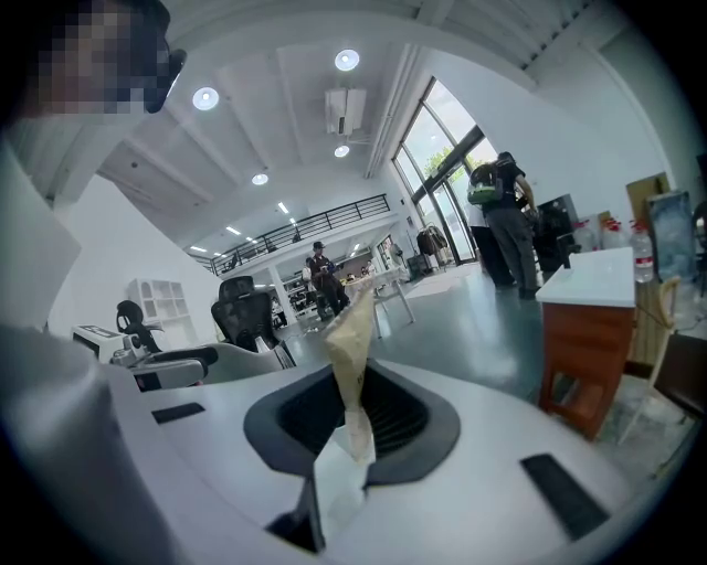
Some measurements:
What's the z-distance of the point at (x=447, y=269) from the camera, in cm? 456.9 cm
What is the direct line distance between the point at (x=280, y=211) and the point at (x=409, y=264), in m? 5.590 m
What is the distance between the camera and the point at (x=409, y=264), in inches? 223.7 in
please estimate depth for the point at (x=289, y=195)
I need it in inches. 240.7 in
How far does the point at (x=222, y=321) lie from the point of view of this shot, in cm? 101.2 cm
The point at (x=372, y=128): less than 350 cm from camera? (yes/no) no
